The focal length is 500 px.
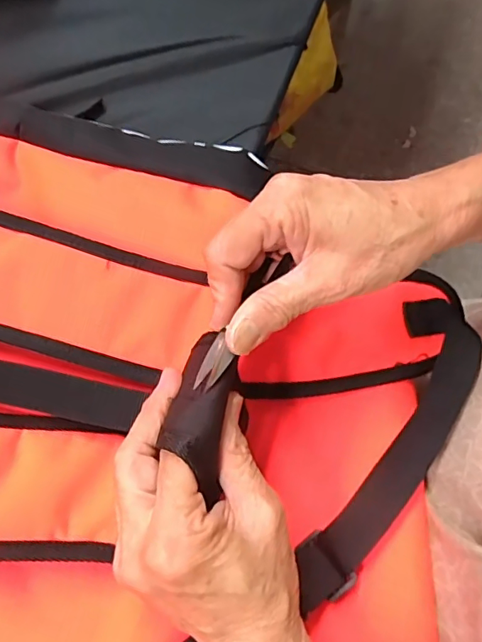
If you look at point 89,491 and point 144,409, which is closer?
point 144,409

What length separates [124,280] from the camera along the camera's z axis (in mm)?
308

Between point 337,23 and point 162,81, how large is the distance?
1006mm

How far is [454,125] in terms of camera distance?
1.299 meters

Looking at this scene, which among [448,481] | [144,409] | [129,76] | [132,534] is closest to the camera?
[132,534]

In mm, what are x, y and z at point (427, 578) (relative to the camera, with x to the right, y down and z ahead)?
(108, 151, 313)

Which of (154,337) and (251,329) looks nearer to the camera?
(251,329)

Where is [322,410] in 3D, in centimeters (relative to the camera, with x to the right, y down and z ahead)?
(5.1, 5.7, 33.4)

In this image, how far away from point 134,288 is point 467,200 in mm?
189

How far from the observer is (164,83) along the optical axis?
393 mm

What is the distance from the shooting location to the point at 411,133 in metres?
1.268

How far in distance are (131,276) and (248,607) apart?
0.190 m

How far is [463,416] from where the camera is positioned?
1.080 feet

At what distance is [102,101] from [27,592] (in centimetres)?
35.1

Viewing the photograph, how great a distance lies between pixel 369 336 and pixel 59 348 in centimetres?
19.6

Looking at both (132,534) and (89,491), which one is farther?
(89,491)

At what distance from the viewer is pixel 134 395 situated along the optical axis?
0.973 feet

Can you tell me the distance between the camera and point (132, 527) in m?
0.225

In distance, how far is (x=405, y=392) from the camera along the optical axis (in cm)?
34.0

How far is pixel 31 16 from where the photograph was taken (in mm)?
416

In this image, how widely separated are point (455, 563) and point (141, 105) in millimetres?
380

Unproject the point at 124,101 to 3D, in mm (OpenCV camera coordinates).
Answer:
(-96, -179, 390)

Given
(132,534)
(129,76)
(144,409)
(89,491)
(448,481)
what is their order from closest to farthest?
(132,534) → (144,409) → (89,491) → (448,481) → (129,76)
